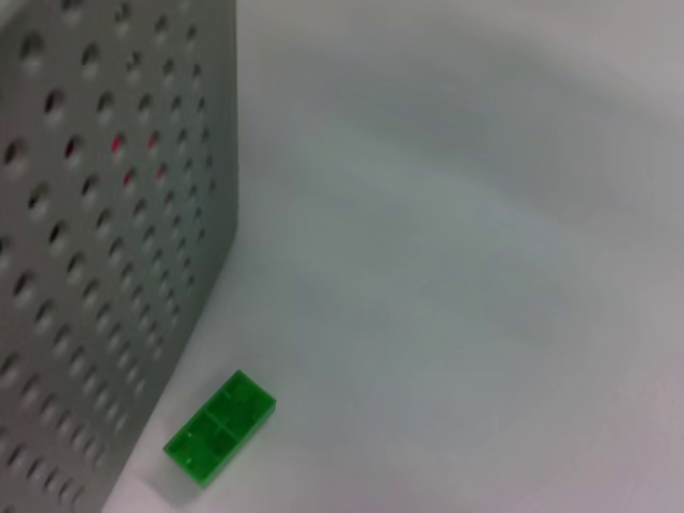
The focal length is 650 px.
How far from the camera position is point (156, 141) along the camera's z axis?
0.433ft

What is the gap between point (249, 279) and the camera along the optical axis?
0.745 feet

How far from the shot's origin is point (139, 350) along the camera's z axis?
16.1 cm

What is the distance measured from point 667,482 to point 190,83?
184 millimetres

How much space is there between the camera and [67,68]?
0.094 meters

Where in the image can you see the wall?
[108,215]

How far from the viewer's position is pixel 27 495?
12.8 centimetres

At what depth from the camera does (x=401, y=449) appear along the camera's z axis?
20.3cm

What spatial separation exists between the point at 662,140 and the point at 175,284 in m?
0.213

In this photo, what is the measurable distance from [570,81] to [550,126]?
0.029m

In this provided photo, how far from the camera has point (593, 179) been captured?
26.2 centimetres

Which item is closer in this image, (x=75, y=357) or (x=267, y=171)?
(x=75, y=357)

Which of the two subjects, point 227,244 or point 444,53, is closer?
point 227,244

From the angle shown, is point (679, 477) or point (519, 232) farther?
point (519, 232)

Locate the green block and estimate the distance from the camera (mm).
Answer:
(219, 426), 192 mm

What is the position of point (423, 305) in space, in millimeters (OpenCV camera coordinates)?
(31, 16, 228)

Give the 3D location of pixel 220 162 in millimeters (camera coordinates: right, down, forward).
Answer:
(-31, -26, 176)

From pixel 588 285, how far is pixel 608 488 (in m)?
0.071

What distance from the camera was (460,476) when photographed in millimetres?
201
